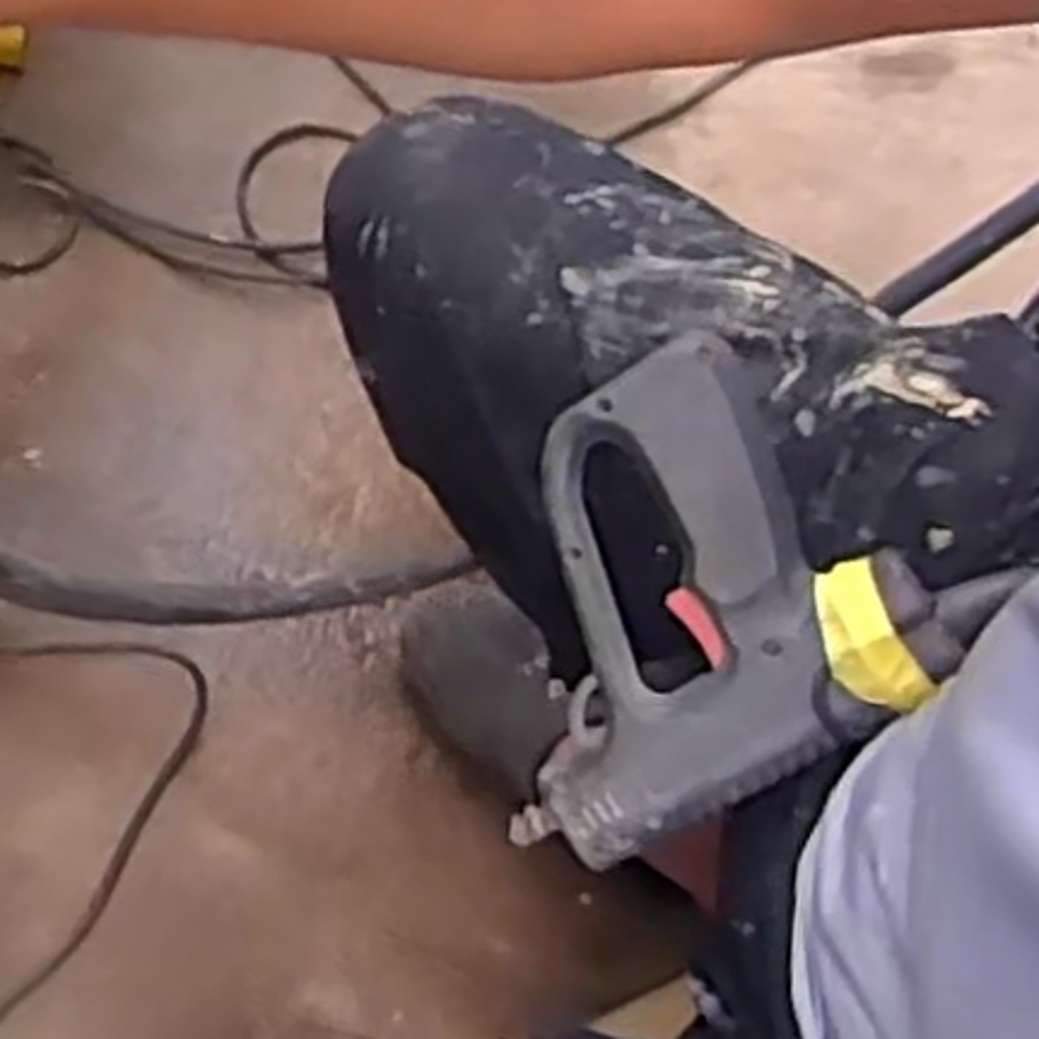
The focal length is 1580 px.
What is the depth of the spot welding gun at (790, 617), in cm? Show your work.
Edges: (781, 471), (509, 838)
Real span: about 18.1 cm
Apparent span = sqrt((781 - 509)^2 + (838 - 471)^2) = 457 px
Distance = focal length * real span / apparent span = 1580 * 18.1 / 457 = 62.6 cm
